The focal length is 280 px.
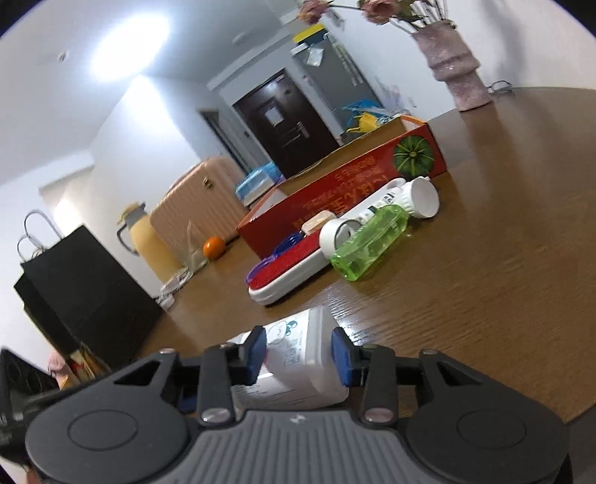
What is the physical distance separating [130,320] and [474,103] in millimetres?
976

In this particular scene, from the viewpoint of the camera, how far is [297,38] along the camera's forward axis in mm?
2415

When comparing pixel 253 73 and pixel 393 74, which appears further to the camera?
pixel 253 73

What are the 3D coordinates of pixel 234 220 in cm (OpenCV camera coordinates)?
(-18.0, -13.4, 74.6)

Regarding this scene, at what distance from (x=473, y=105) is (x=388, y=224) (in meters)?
0.549

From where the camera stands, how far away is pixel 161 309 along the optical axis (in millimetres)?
659

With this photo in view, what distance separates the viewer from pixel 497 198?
205mm

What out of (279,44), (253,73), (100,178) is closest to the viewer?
(100,178)

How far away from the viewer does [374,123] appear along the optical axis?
2351mm

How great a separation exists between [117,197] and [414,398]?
394.6 centimetres

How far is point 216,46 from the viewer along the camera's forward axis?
2739mm

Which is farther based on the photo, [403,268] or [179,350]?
[179,350]

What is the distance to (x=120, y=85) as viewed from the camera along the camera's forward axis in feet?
6.914

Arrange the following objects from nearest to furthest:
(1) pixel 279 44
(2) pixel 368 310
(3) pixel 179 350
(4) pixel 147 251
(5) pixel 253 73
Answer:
(2) pixel 368 310 < (3) pixel 179 350 < (4) pixel 147 251 < (1) pixel 279 44 < (5) pixel 253 73

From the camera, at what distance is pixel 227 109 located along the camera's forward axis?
416.9 centimetres

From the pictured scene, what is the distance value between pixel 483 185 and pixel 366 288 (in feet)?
0.565

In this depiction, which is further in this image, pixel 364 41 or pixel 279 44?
pixel 279 44

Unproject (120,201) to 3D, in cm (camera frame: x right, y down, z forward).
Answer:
(-235.8, -88.6, 304.3)

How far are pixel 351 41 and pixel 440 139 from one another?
7.527 feet

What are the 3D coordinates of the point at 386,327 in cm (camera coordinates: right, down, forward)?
(6.0, 4.0, 18.1)

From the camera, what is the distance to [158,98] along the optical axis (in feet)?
7.988

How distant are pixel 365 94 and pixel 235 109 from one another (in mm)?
2724

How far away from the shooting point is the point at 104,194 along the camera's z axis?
301.8 cm
